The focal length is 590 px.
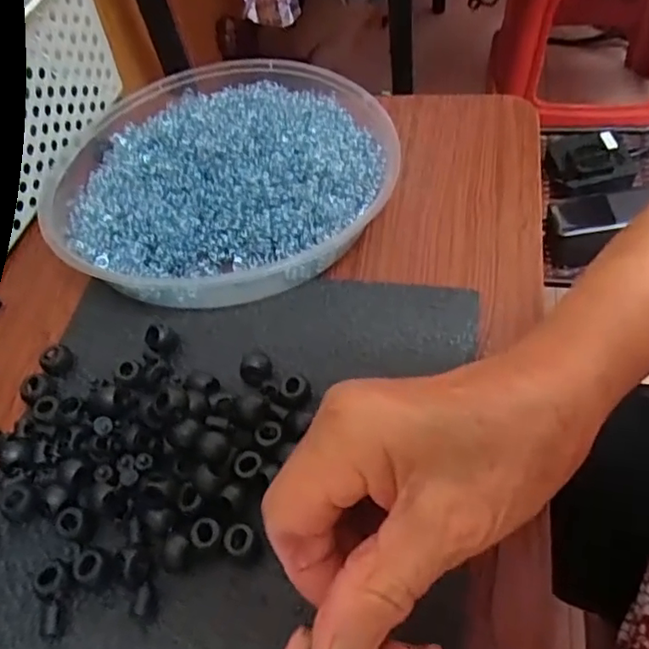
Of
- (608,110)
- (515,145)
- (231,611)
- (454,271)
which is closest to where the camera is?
(231,611)

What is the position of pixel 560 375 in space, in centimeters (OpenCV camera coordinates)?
(7.5, 1.6, 19.0)

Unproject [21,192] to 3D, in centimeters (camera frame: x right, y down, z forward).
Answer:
(-21.9, -9.6, 43.1)

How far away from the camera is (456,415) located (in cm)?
17.6

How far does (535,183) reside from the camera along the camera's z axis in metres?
0.412

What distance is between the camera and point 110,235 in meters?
0.374

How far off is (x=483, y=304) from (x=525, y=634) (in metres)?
0.175

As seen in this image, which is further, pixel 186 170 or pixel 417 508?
pixel 186 170

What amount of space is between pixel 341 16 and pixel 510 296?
109.2cm

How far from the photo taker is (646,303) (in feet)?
0.736

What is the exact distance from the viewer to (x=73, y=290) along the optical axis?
1.267 feet

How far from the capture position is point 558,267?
0.616 meters

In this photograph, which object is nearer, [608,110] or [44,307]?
[44,307]

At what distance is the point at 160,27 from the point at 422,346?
2.467 ft

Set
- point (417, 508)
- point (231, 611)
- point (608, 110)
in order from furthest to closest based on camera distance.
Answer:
point (608, 110) > point (231, 611) > point (417, 508)

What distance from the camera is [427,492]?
17.1 centimetres

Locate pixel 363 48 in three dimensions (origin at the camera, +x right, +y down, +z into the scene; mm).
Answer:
(84, -600, 1295)

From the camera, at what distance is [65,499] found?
0.293 meters

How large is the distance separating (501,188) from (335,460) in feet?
0.979

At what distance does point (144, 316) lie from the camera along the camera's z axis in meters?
0.363

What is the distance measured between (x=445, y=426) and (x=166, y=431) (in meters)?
0.171

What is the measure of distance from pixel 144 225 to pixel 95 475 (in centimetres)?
15.8

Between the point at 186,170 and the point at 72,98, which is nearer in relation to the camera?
the point at 186,170
